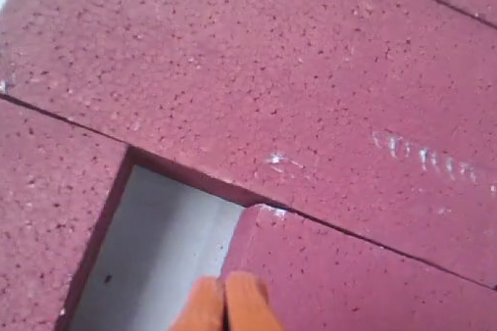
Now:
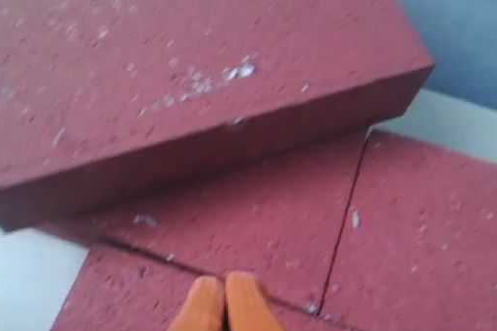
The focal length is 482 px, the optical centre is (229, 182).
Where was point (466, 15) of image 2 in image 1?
out of view
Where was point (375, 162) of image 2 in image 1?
out of view
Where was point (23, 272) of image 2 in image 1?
out of view
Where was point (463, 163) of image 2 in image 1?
out of view
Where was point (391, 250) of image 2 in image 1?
out of view
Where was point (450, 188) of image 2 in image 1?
out of view
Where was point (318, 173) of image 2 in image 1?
out of view
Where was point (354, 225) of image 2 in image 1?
out of view
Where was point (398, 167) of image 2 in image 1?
out of view
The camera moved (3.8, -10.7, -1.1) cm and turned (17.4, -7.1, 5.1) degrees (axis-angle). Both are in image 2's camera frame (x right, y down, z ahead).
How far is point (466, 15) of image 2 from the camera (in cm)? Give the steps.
In image 1: out of view, so can't triangulate
Depth ≈ 35.3 cm
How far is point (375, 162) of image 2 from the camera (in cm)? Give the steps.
In image 1: out of view, so can't triangulate
Depth ≈ 28.8 cm
